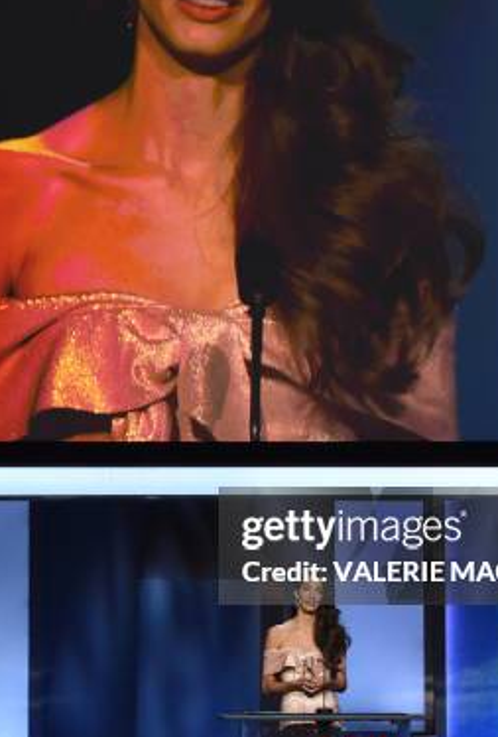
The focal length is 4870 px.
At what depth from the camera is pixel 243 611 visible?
69.9 ft

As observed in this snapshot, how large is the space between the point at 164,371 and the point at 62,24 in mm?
1326

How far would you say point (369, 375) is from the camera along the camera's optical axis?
1764 centimetres

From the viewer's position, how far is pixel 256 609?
840 inches

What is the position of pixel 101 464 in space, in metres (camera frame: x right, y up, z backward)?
(-0.53, -0.34, -17.49)

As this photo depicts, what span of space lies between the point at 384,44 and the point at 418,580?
197 cm

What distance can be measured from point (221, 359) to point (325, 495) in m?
0.62

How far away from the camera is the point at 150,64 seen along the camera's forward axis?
17.9 m

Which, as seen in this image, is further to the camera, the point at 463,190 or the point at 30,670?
the point at 30,670

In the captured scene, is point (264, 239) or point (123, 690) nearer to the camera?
point (264, 239)

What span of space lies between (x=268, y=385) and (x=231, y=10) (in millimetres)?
1402

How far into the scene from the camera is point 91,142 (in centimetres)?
1782

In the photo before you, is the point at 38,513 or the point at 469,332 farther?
the point at 38,513

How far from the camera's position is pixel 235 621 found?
21.2 metres

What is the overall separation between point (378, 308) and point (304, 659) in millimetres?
2210

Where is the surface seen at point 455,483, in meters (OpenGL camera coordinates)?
(0.75, -0.42, -17.64)

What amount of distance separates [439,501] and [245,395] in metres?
0.80

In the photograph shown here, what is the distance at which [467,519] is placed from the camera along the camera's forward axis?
58.0ft

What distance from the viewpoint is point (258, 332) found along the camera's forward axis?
17563mm

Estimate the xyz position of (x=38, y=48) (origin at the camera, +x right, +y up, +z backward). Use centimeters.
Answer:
(-77, 117, -1774)

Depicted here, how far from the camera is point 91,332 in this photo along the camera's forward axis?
17585 millimetres
